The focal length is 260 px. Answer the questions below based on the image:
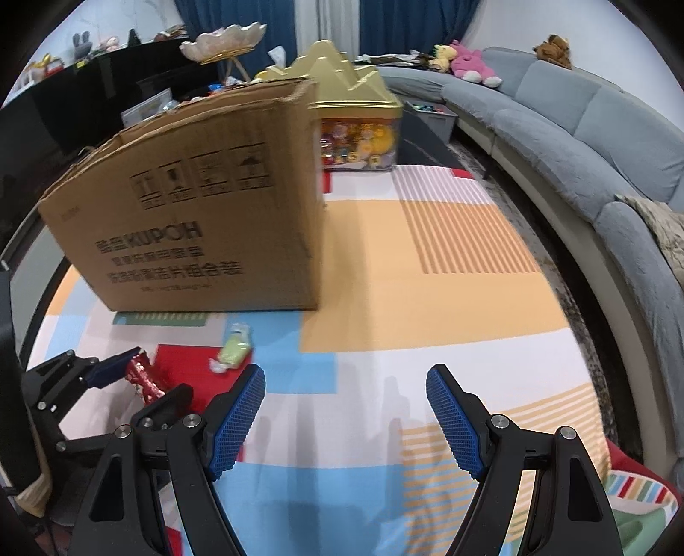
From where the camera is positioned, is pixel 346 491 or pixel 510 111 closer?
pixel 346 491

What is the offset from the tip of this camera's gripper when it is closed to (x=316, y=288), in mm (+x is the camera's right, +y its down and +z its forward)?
(-22, -41, 53)

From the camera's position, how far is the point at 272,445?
0.143 meters

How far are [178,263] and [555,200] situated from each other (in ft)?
3.209

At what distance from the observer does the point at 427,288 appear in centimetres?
21.5

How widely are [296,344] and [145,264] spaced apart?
0.128m

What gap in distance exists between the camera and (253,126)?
0.089 meters

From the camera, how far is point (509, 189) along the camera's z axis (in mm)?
1032

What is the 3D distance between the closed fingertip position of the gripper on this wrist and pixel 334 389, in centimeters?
4.6

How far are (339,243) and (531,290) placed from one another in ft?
0.645

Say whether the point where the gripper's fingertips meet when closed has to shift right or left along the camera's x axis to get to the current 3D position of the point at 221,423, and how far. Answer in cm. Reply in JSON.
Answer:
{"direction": "left", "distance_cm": 4.3}

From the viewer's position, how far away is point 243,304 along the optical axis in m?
0.191

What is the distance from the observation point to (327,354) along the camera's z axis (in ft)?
0.595

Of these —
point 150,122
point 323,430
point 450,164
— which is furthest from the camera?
point 450,164

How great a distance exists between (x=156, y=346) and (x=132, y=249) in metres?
0.093

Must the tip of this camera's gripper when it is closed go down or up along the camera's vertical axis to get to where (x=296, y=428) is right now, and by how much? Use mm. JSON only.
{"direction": "down", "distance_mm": 48}

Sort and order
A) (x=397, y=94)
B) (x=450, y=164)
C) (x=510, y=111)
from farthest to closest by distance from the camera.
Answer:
(x=397, y=94), (x=510, y=111), (x=450, y=164)

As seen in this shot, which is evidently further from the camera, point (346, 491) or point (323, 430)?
point (323, 430)

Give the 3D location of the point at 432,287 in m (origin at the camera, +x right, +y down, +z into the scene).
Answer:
(0.073, -0.006, 0.215)

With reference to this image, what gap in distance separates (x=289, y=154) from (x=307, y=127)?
38mm

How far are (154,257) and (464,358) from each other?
230 mm

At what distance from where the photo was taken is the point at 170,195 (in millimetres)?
108

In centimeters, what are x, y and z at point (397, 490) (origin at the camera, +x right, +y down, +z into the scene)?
(3.1, 11.8, 12.4)

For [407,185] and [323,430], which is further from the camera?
[407,185]

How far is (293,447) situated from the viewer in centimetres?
14.3

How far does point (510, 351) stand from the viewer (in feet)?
0.579

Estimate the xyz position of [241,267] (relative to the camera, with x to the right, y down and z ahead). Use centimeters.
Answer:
(-6.6, -1.7, 15.7)
